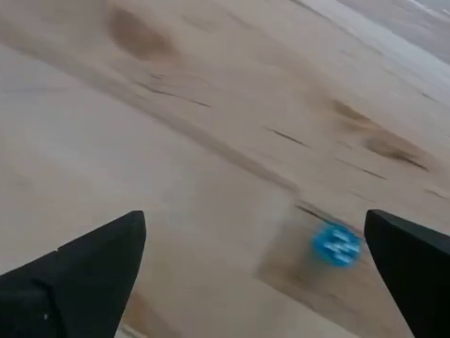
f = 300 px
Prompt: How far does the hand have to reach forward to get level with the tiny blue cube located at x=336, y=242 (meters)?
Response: 0.009 m forward.

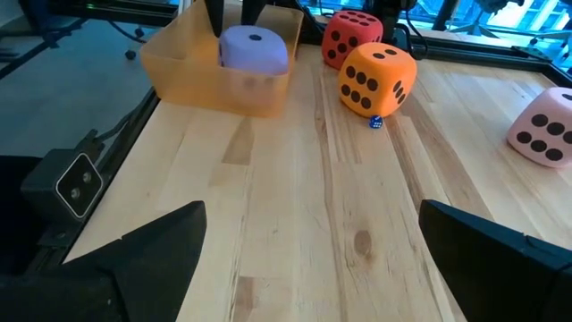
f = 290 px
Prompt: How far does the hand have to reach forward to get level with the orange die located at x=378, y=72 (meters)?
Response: 0.292 m forward.

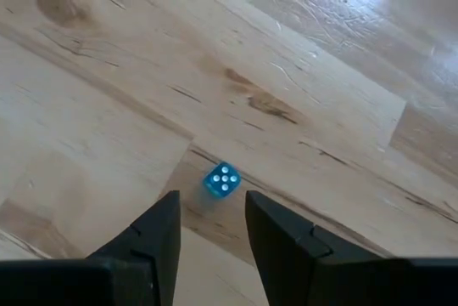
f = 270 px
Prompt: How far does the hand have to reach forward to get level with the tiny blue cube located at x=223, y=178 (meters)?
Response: 0.025 m forward.

